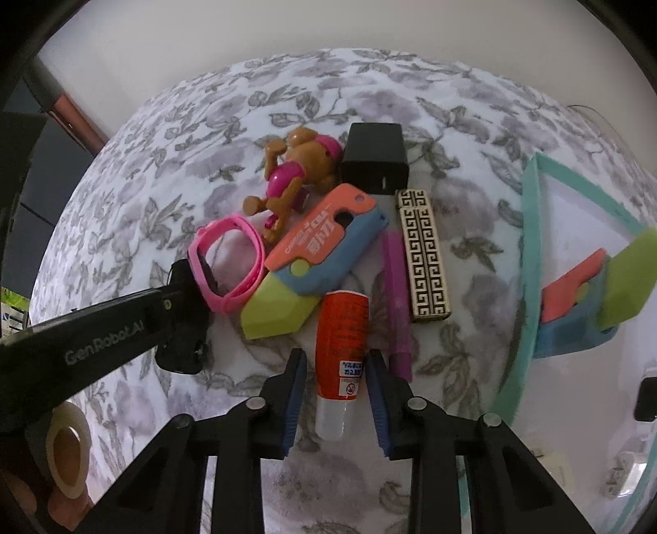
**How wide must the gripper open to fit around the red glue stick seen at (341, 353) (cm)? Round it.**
~2 cm.

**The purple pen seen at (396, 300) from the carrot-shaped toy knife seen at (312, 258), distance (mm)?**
~48 mm.

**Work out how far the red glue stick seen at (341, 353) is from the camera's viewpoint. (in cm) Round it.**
~11 cm.

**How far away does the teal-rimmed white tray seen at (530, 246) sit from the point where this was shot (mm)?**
~117 mm.

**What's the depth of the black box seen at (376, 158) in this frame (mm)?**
~137 mm.

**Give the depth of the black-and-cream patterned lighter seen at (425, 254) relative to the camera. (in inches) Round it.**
~5 in.

